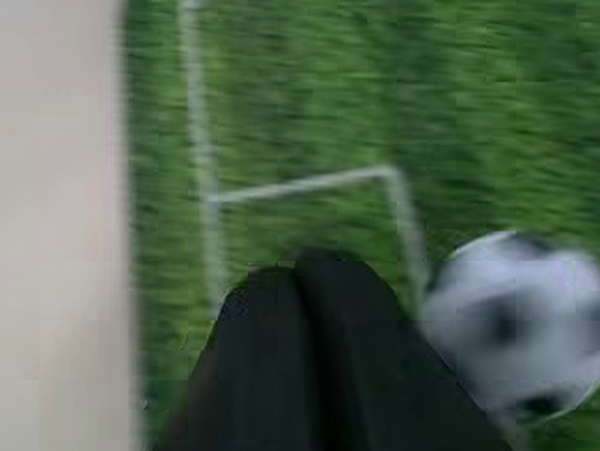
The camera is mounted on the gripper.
Q: distance between the point at (x=574, y=176) and the point at (x=578, y=409) (mm)? Digits only. 37
How far does the ball lie from the point of view of this shot (mm)? Digits only. If something is missing from the image, reply "null". 83
